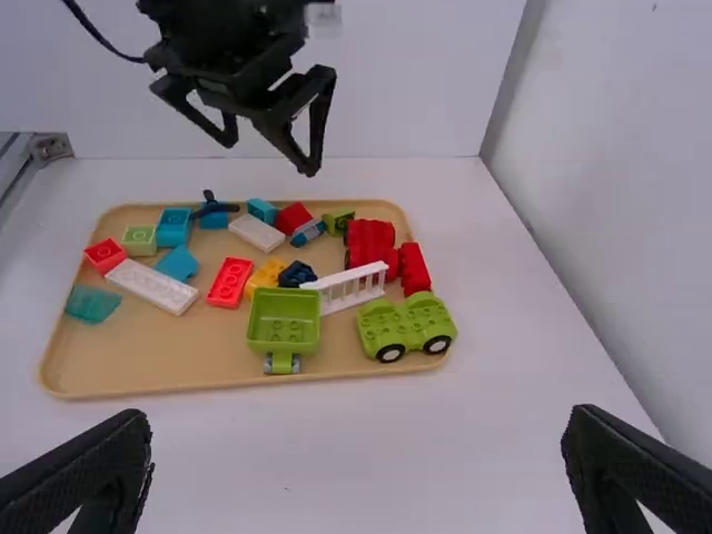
Q1. Is the green toy vehicle seen at (418,323) further left than the gripper is? Format: JSON
A1. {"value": false}

Q2. how much further does the gripper need to advance to be level with the green toy vehicle seen at (418,323)
Use m. Format: JSON
A2. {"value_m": 0.297}

